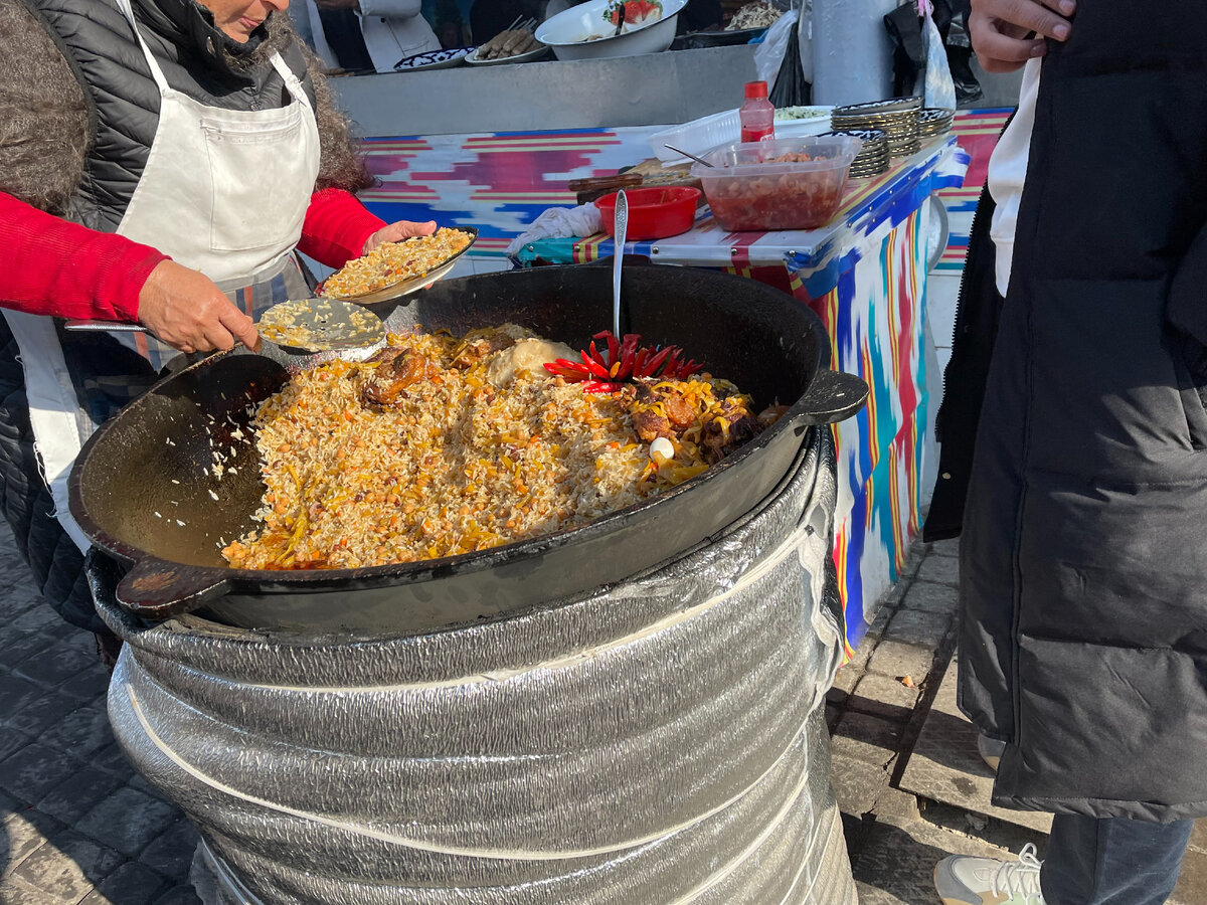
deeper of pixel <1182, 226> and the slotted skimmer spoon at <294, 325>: the slotted skimmer spoon at <294, 325>
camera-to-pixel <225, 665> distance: 0.95 metres
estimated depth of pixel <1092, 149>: 0.95 metres
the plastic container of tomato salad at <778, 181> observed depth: 1.52 metres
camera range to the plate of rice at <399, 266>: 1.51 metres
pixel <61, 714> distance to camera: 2.01 metres
